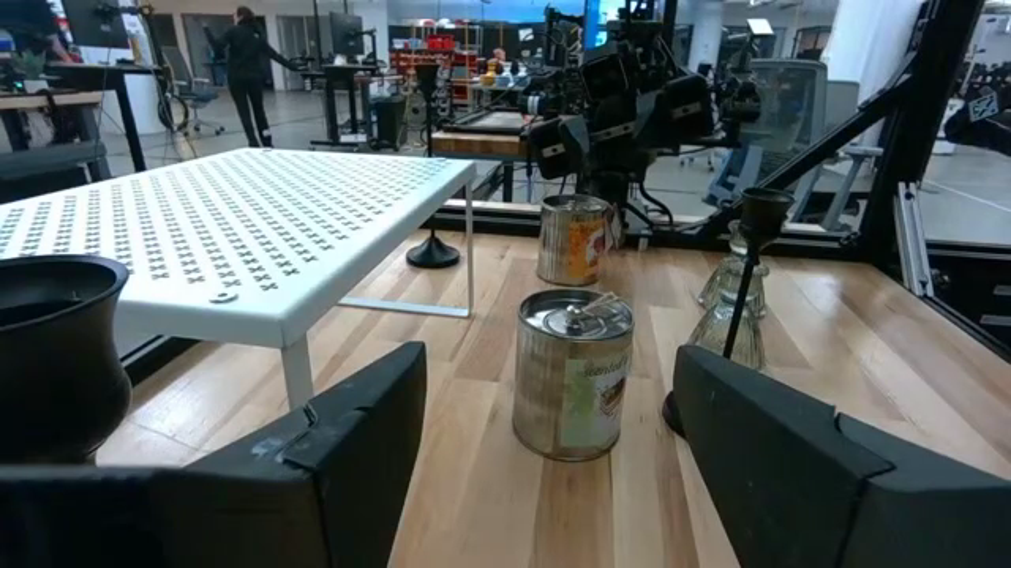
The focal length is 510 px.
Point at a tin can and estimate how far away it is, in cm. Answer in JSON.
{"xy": [572, 374], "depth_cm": 30.6}
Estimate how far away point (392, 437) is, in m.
0.084
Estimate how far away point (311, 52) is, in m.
3.812
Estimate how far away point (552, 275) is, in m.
0.608
